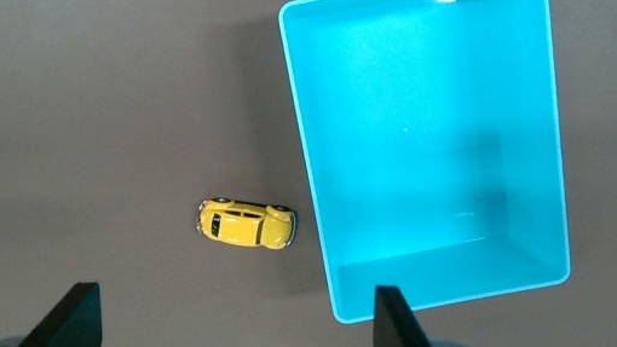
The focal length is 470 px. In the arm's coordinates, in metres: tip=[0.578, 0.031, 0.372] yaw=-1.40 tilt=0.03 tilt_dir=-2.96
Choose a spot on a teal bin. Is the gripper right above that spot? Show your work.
Teal bin: at (421, 76)
Where the gripper would land: (259, 131)
Offset right in the picture ≈ 0.179 m
Offset up in the picture ≈ 0.060 m
Picture right, in the arm's axes = (cos(yaw), sin(yaw)) = (cos(-1.40), sin(-1.40)) = (0.170, -0.985)
Picture up, in the arm's axes = (-sin(yaw), cos(yaw)) = (0.985, 0.170)
Move = offset right * picture right + offset up * picture up = 0.179 * (0.170, -0.985) + 0.060 * (0.985, 0.170) = (0.090, -0.166) m
Target = tip + move = (0.578, 0.031) + (0.090, -0.166) = (0.668, -0.135) m
Length of the move = sqrt(0.090^2 + (-0.166)^2) = 0.189 m
Lined up (within 0.02 m)? 0.189 >= 0.02, so no
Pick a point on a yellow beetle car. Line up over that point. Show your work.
Yellow beetle car: at (234, 221)
Where the gripper would land: (259, 131)
Offset right in the picture ≈ -0.030 m
Offset up in the picture ≈ -0.096 m
Picture right, in the arm's axes = (cos(yaw), sin(yaw)) = (cos(-1.40), sin(-1.40)) = (0.170, -0.985)
Picture up, in the arm's axes = (-sin(yaw), cos(yaw)) = (0.985, 0.170)
Move = offset right * picture right + offset up * picture up = -0.030 * (0.170, -0.985) + (-0.096) * (0.985, 0.170) = (-0.100, 0.013) m
Target = tip + move = (0.578, 0.031) + (-0.100, 0.013) = (0.478, 0.044) m
Length of the move = sqrt((-0.100)^2 + 0.013^2) = 0.101 m
Lined up before moving (within 0.02 m)? 0.101 >= 0.02, so no
